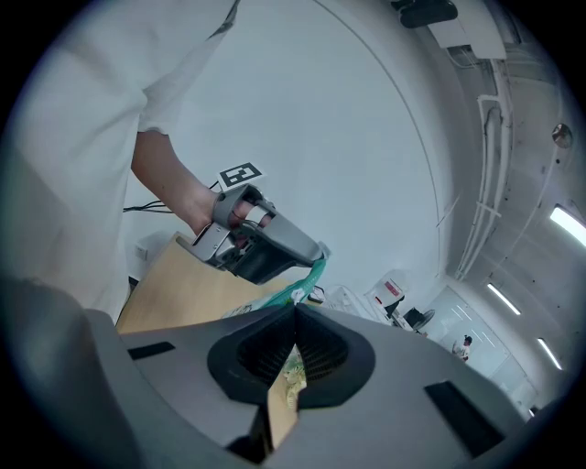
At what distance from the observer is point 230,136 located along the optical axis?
50.1 cm

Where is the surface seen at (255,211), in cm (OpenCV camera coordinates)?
(-5.1, -3.0, 16.8)

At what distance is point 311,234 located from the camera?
869 millimetres

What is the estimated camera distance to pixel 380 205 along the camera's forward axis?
917 mm

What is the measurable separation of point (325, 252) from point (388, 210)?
108.3 centimetres

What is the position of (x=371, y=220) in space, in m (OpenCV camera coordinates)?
(0.567, -0.111, 0.958)

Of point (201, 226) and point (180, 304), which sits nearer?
point (201, 226)

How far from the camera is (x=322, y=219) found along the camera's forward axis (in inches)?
33.00

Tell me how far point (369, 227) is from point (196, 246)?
1.089 metres

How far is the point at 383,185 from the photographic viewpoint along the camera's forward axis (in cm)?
84.0

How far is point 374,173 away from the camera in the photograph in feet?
2.551

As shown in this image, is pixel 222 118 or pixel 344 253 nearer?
pixel 222 118

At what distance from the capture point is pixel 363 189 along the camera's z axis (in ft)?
2.669

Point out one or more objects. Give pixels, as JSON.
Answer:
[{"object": "pouch", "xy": [289, 377]}]

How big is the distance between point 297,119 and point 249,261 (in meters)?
0.677

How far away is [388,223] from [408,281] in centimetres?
77.5

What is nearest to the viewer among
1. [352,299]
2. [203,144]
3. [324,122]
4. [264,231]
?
[264,231]

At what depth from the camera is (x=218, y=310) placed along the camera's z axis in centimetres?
36.3
